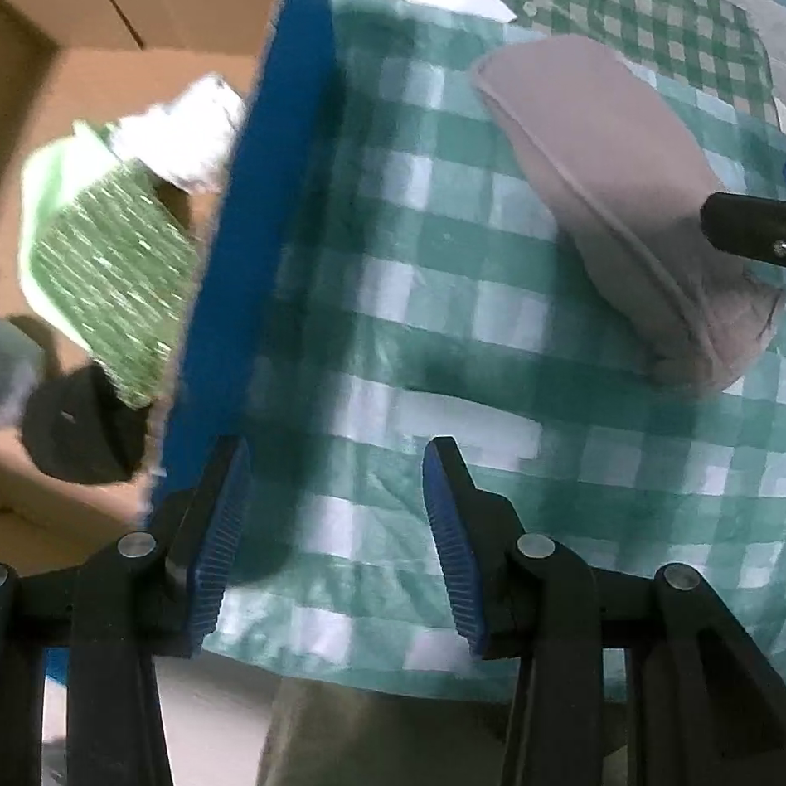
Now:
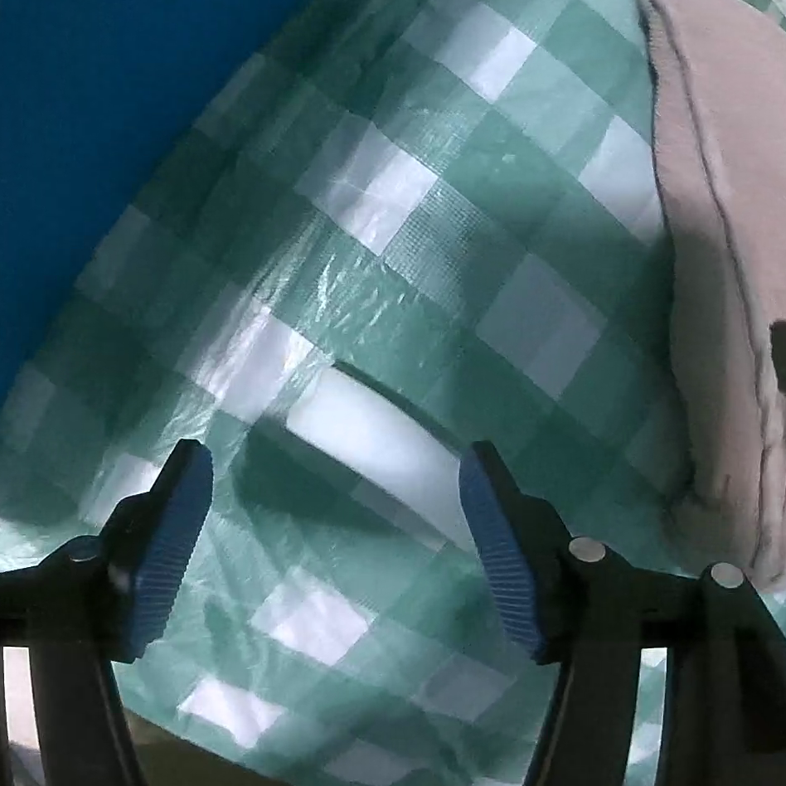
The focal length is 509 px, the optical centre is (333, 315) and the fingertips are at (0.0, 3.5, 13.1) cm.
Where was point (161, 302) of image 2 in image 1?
[299, 399]
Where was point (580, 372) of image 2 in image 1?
[547, 330]
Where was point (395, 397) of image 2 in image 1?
[449, 392]
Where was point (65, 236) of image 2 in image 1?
[236, 386]
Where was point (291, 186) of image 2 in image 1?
[339, 307]
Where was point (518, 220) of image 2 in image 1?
[469, 267]
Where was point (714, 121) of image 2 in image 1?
[550, 149]
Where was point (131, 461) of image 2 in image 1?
[318, 499]
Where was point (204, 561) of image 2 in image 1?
[384, 542]
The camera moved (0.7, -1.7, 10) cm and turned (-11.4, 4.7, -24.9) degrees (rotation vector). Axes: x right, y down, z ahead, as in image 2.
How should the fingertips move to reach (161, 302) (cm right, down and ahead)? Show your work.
In image 1: (299, 399)
Lens distortion: small
Without the rotation = (299, 399) rotated by (11.4, -4.7, 24.9) degrees = (248, 269)
Parallax in x = 248 - 161 = 87 px
Pixels from centre = 248 - 333 = -85 px
Depth = (focal length * move right - pixels from centre * move ahead) / parallax = (509 * 0.7 - (-85) * 10) / 87 = (356.3 - (-850)) / 87 = 1206.3 / 87 = 13.9 cm
Right of the camera ≈ -4.9 cm
Down from the camera ≈ -0.4 cm
Offset = (right, down, depth) - fingertips = (-4.9, -0.4, 13.9) - (0.0, 3.5, 13.1) = (-4.9, -3.9, 0.8) cm
Would the fingertips close on that exact spot? no
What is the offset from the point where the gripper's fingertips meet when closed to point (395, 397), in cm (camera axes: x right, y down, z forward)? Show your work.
In image 1: (449, 392)
Lens distortion: small
Without the rotation = (449, 392) rotated by (11.4, -4.7, 24.9) degrees = (385, 324)
Parallax in y = 324 - 397 = -73 px
Pixels from centre = 324 - 315 = 9 px
Depth = (focal length * move down - pixels from centre * move ahead) / parallax = (509 * (-1.7) - 9 * 10) / (-73) = (-865.3 - 90) / (-73) = -955.3 / (-73) = 13.1 cm
Right of the camera = (x - centre x) * depth / focal length = (395 - 333) * 13.1 / 509 = 1.6 cm
Down from the camera = (y - centre y) * depth / focal length = (397 - 315) * 13.1 / 509 = 2.1 cm
Offset = (right, down, depth) - fingertips = (1.6, 2.1, 13.1) - (0.0, 3.5, 13.1) = (1.6, -1.4, 0.0) cm
Would the fingertips close on that exact spot? maybe
